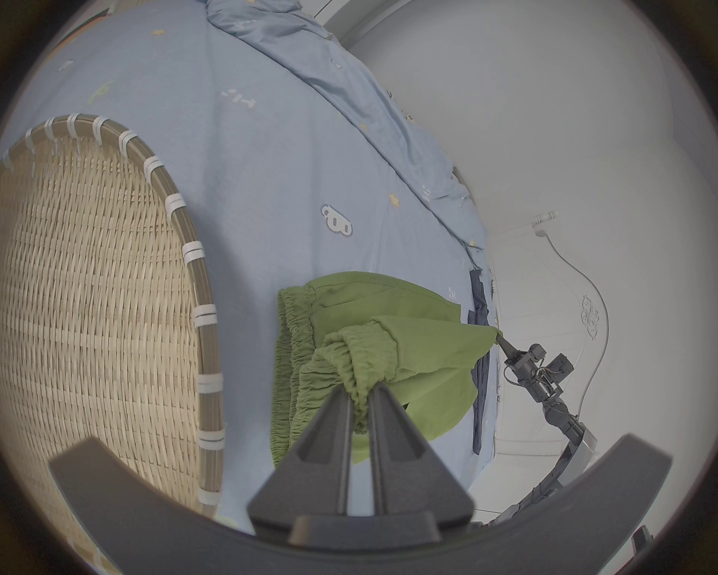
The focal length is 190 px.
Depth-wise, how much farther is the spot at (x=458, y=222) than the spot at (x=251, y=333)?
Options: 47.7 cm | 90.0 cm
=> 47.7 cm
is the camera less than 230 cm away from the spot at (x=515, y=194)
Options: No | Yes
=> Yes
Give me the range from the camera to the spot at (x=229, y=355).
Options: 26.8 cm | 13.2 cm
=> 13.2 cm
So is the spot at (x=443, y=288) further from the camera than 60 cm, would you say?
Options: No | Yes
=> No
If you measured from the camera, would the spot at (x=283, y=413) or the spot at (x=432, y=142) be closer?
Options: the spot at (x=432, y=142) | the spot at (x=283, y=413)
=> the spot at (x=283, y=413)
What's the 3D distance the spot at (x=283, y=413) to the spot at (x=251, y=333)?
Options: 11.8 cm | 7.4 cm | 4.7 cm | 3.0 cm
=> 7.4 cm
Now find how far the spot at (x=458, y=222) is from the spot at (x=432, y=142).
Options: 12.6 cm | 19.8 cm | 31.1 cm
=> 31.1 cm
